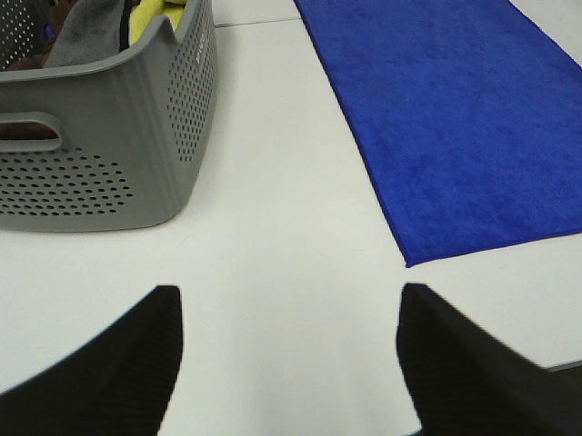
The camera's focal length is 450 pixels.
Q: Camera-to-point at <376, 207> range?
A: That's 44.7 centimeters.
Q: Compute the depth of the point at <338, 250> in camera coordinates.
A: It's about 41.7 centimeters away.
Q: For this photo, is the point at <69, 94> or the point at <273, 251> closer to the camera?
A: The closer one is the point at <69, 94>.
Q: What is the distance between the camera and the point at <279, 205>?
A: Looks like 45.2 centimeters.
Q: What distance separates the point at <317, 280> from the camera?
A: I'd estimate 39.8 centimeters.
Q: How long would a straight line from the point at <69, 94> to the point at <376, 207> be?
A: Roughly 28.6 centimeters.
Q: Length of the straight line joining the point at <317, 280> and the point at <279, 205>?
A: Just about 9.2 centimeters.
Q: What's the distance to the point at <183, 252> from the camera position?
A: Looks like 42.0 centimeters.
